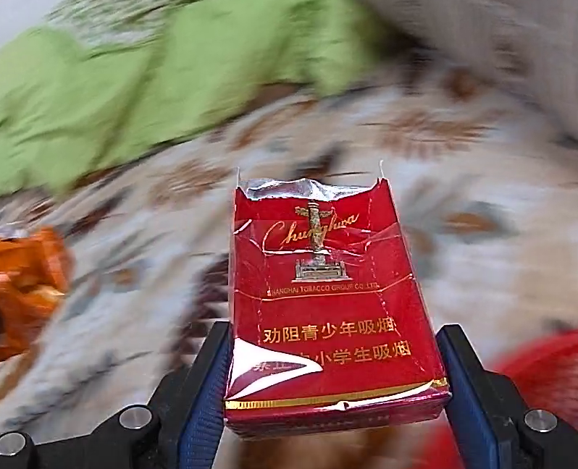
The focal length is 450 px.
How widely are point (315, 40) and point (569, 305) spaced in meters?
0.625

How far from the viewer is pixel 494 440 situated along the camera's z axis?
0.070 m

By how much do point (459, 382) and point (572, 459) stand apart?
35 millimetres

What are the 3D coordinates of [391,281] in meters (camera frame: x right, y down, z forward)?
(0.027, 0.013, 0.117)

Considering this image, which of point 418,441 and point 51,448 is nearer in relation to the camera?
point 51,448

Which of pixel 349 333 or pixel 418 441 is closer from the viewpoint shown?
pixel 349 333

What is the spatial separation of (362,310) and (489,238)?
0.873 feet

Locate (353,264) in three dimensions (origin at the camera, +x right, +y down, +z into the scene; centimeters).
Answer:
(1.8, 0.8, 12.1)

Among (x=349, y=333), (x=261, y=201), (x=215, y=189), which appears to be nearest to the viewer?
(x=349, y=333)

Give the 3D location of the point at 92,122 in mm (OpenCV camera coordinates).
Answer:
(-367, -200, 748)

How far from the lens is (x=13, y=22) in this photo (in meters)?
0.915

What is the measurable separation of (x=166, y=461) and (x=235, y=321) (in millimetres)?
46

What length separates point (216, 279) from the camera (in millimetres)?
415

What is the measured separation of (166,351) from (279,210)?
0.859ft

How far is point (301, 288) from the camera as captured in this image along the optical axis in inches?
4.61

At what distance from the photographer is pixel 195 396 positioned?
87 mm

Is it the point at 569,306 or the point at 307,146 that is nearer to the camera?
the point at 569,306

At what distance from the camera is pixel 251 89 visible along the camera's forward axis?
79.4 cm

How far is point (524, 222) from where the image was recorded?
1.096ft

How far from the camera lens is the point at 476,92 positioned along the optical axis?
57.7 cm

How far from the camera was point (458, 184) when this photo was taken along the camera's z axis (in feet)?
1.352

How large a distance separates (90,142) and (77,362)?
1.673ft

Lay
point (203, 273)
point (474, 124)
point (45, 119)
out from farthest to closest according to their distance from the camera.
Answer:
point (45, 119) → point (474, 124) → point (203, 273)
